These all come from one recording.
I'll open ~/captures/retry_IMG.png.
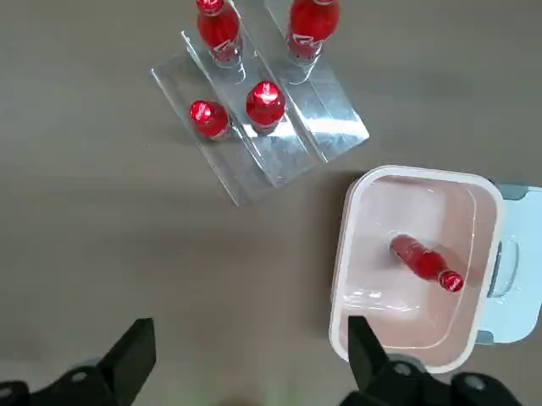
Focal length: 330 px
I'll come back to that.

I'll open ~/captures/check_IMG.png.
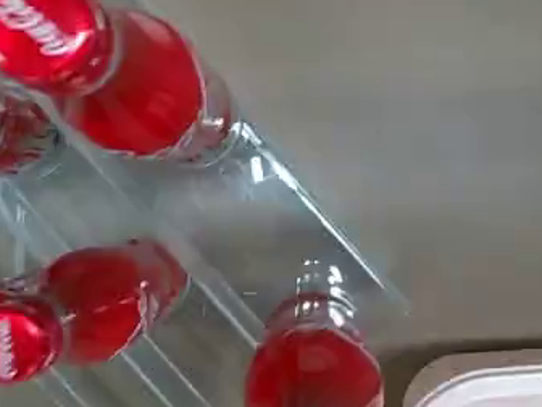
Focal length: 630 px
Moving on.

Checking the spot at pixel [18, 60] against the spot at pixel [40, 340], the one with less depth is the spot at pixel [18, 60].
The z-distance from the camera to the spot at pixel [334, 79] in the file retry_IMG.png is fifty-nine centimetres.
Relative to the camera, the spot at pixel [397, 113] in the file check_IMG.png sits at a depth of forty-seven centimetres.
